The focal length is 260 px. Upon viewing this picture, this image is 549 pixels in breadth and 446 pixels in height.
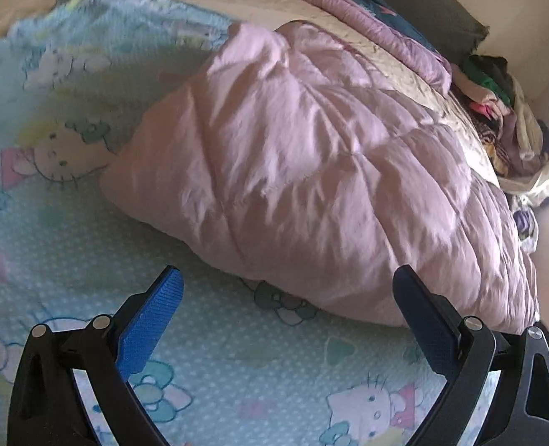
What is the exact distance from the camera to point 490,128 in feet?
3.696

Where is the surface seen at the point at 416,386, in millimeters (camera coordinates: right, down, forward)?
(138, 169, 193)

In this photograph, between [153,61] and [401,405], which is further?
[153,61]

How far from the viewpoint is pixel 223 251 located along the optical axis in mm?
123

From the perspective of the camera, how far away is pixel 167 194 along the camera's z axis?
10.9cm

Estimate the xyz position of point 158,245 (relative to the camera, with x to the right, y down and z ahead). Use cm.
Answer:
(-7.6, 1.6, 15.7)

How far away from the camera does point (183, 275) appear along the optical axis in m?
0.159

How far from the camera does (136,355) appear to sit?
0.226 feet

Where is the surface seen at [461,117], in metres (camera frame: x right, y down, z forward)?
(0.876, -0.473, 0.895)

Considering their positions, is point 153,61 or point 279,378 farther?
point 153,61

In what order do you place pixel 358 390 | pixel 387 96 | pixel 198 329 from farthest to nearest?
pixel 387 96 > pixel 358 390 > pixel 198 329

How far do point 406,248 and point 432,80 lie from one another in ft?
3.871

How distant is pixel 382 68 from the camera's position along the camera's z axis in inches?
24.74

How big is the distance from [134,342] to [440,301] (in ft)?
0.351

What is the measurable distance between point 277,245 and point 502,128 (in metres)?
1.883

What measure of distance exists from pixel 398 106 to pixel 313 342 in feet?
0.684

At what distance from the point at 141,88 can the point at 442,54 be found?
2004 mm

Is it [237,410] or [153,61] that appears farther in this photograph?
[153,61]

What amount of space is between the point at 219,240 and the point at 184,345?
0.078 meters

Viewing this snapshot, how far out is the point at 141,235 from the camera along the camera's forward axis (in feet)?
0.504

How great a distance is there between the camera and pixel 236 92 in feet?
0.367

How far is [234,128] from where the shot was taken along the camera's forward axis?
10.8cm

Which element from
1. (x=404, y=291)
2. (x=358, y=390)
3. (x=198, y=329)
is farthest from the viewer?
(x=358, y=390)
